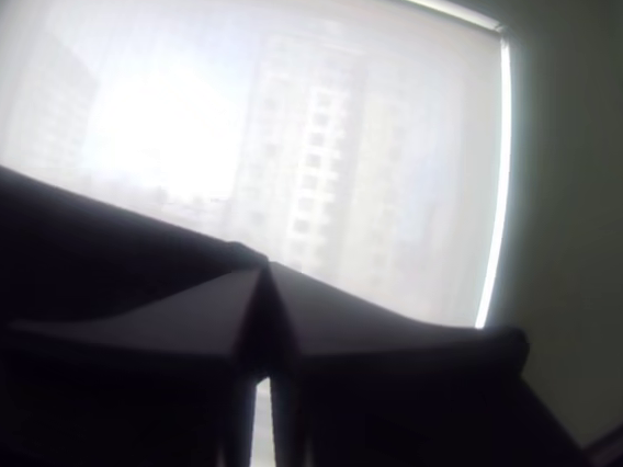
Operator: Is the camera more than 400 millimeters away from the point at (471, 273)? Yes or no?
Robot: yes
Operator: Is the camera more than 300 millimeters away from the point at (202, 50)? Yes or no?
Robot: yes
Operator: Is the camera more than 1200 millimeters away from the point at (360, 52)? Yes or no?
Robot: no
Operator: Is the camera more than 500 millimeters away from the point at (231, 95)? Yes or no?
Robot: yes
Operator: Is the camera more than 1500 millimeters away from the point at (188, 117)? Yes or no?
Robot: no
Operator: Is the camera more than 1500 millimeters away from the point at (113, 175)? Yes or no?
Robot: no
